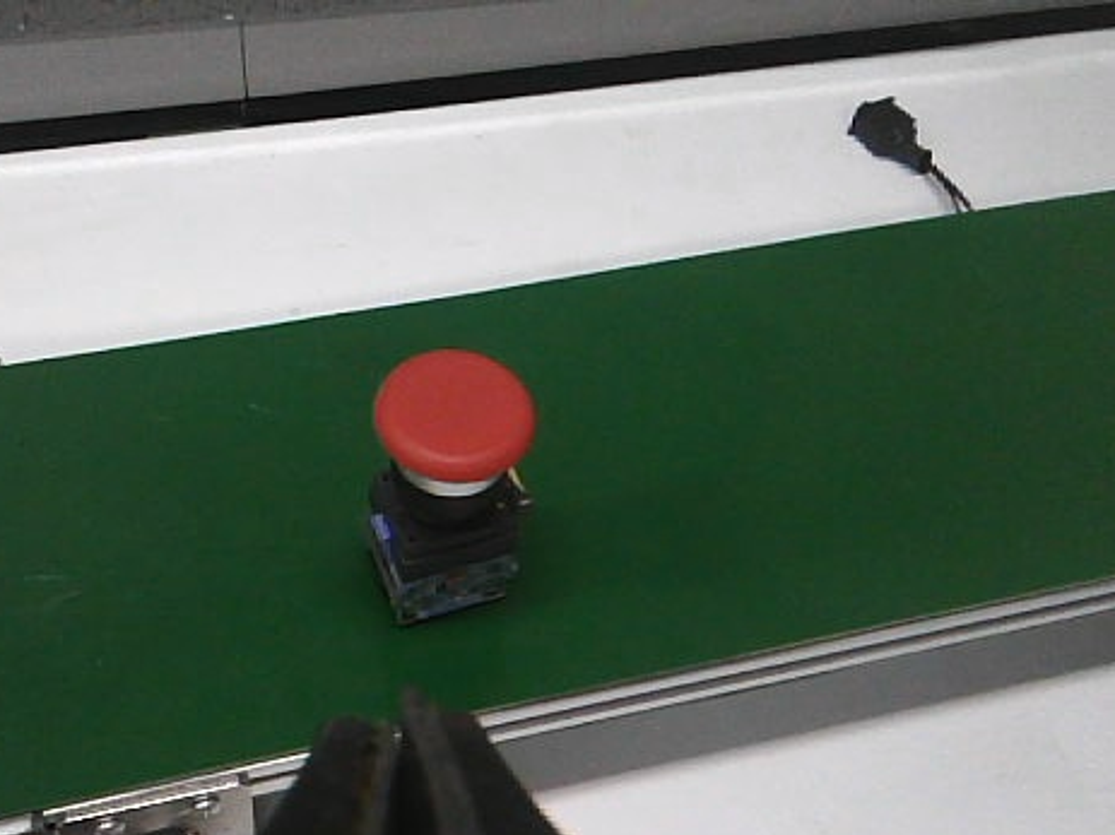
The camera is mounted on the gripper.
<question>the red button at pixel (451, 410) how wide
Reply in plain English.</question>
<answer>Close to 0.036 m.</answer>
